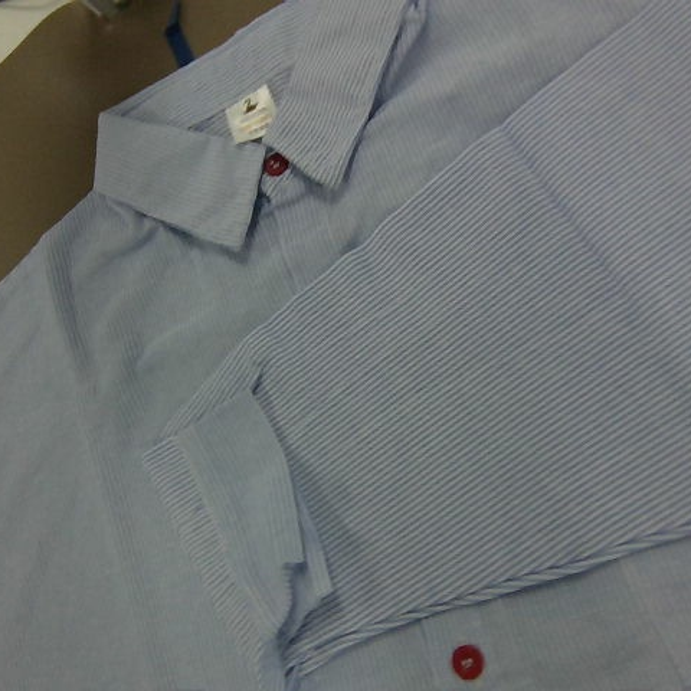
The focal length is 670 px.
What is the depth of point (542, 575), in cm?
25.4
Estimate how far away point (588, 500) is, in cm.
25.3
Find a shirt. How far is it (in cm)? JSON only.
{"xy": [42, 572], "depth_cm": 34.2}
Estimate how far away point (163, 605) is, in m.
0.313
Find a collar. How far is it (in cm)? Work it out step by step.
Location: (183, 176)
Opposite edges: (130, 205), (393, 45)
Size in the image = sqrt((393 - 130)**2 + (205 - 45)**2) = 308 px
Physical size ~ 15.8 cm
Distance = focal length * physical size / size in the image = 670 * 15.8 / 308 = 34.4 cm
